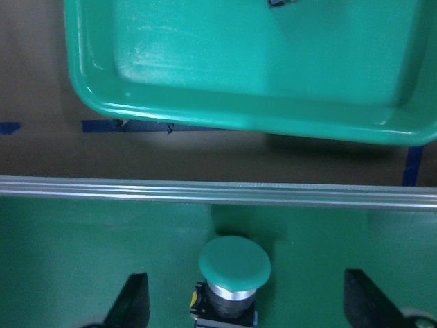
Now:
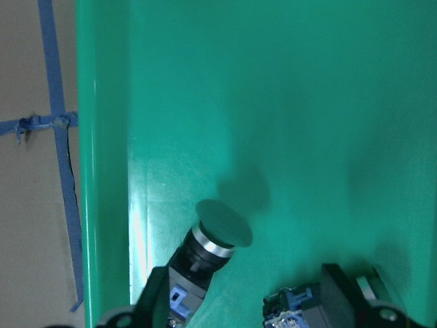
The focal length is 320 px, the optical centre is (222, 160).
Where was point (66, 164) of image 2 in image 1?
out of view
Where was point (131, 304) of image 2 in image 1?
on the gripper
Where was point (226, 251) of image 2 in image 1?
moved
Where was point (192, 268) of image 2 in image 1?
moved
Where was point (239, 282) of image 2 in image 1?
out of view
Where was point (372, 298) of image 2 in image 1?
on the gripper
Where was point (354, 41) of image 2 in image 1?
out of view
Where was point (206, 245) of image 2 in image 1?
moved
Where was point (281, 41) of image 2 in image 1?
out of view
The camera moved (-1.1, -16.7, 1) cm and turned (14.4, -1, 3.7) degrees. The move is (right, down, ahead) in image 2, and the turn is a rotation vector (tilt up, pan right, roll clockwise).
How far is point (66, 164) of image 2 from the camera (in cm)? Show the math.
In image 1: out of view, so can't triangulate
Depth by eye ≈ 22.1 cm
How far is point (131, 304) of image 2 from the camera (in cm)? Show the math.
In image 1: it moves with the camera, so can't triangulate
Depth by eye ≈ 12.0 cm
